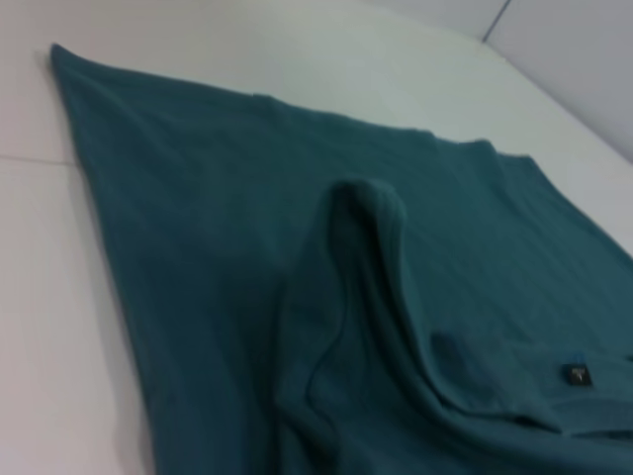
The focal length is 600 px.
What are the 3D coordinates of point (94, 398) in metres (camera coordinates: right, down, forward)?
(-0.083, 0.060, 0.234)

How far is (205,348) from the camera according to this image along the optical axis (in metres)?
0.274

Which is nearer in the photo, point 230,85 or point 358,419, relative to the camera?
point 358,419

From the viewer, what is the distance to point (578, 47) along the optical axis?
3.372 feet

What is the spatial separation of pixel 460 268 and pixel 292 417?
0.213m

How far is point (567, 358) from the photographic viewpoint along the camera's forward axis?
385mm

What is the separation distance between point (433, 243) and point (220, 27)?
33.0 cm

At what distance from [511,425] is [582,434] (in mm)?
58

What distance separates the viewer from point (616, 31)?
0.973 m

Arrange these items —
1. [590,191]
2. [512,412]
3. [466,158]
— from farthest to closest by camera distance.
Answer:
[590,191]
[466,158]
[512,412]

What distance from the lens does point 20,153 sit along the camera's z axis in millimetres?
328

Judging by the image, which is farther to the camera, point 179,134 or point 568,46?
point 568,46

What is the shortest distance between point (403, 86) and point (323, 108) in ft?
0.653

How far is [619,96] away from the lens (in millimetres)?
974

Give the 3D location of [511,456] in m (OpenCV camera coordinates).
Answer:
(0.096, 0.102, 0.290)

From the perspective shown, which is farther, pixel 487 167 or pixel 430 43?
pixel 430 43

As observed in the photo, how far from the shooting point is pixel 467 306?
0.390m

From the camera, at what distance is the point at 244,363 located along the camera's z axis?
275 millimetres

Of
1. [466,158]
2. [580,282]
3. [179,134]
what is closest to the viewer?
[179,134]

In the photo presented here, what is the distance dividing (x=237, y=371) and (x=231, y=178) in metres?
0.161

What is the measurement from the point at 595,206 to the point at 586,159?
6.60 inches

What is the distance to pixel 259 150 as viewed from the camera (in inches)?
17.36

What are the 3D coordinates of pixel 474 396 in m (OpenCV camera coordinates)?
(0.084, 0.080, 0.312)
